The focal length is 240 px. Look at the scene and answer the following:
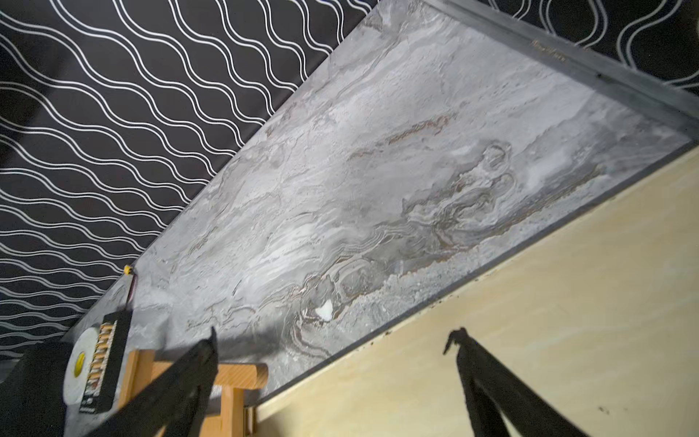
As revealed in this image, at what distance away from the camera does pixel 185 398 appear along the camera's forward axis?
0.079m

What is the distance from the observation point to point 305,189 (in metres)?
0.328

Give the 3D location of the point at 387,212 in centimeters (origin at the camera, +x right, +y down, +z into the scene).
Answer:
(5.2, -0.1, 25.8)

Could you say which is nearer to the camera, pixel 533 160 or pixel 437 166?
pixel 533 160

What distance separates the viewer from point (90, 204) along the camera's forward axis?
43.9 cm

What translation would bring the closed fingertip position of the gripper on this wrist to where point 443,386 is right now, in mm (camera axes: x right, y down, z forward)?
(80, 72, 92)

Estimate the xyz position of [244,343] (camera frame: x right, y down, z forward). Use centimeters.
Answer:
(-11.4, 14.6, 29.7)

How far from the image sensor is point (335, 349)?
238 millimetres

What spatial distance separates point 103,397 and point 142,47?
50.9 cm

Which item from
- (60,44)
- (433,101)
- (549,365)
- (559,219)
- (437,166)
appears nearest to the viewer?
(549,365)

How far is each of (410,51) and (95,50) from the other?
42.1 centimetres

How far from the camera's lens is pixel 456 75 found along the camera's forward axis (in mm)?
270

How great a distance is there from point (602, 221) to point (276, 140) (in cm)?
38.0

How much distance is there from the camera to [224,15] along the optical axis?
0.353m

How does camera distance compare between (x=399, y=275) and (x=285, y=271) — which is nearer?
(x=399, y=275)

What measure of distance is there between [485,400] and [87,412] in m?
0.608

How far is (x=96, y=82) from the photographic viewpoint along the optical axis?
347 mm

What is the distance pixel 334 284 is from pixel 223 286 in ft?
0.602

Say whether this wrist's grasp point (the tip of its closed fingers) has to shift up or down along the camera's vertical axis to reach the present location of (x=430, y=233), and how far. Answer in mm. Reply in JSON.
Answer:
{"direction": "up", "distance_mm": 34}

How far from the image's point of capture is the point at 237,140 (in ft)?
1.511

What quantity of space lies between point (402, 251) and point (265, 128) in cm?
31.6

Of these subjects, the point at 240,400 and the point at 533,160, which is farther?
the point at 240,400

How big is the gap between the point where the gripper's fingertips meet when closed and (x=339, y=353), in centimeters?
15.8

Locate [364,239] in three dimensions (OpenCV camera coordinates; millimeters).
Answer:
(28, 26, 261)

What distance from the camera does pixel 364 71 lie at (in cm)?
34.5

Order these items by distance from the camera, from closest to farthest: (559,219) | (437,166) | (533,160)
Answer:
1. (559,219)
2. (533,160)
3. (437,166)

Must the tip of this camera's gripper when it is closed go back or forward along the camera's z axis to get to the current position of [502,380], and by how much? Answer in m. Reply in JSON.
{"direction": "back", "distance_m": 0.027}
